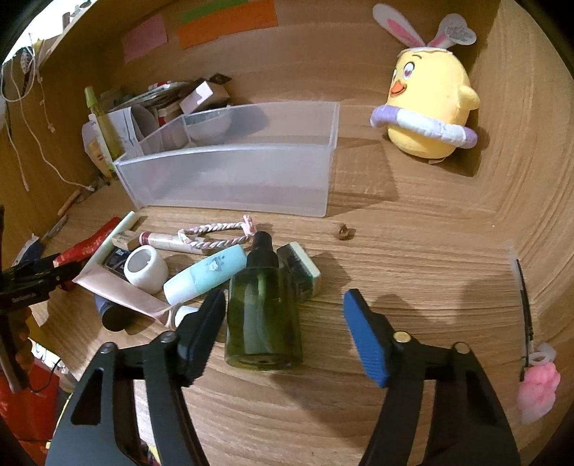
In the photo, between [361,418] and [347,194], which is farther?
[347,194]

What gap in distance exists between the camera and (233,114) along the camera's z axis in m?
0.291

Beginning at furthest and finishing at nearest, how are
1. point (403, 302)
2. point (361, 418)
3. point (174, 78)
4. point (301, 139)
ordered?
point (174, 78) → point (301, 139) → point (403, 302) → point (361, 418)

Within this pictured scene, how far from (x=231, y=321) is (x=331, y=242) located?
0.359ft

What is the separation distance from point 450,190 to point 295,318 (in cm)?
25.0

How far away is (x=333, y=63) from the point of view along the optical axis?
295 mm

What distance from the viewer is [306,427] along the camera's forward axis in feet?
0.297

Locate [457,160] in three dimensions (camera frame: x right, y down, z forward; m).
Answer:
(0.293, -0.132, 0.269)

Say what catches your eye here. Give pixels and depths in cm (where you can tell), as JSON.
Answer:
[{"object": "green dropper bottle", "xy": [263, 312], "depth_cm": 10.8}, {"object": "clear bin", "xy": [229, 179]}, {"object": "wood-grain desk", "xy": [412, 251], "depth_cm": 16.6}]

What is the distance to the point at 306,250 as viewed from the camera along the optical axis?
181 millimetres

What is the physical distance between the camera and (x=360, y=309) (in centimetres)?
9.0

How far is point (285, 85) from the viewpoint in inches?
13.63

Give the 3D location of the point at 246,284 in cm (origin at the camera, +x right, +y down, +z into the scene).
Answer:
(-2.0, 2.5, 11.9)

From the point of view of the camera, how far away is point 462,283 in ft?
0.443

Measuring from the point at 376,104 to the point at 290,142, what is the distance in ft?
0.645

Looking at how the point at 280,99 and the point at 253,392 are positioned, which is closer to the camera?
the point at 253,392

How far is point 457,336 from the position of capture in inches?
4.28

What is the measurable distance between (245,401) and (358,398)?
0.066 meters
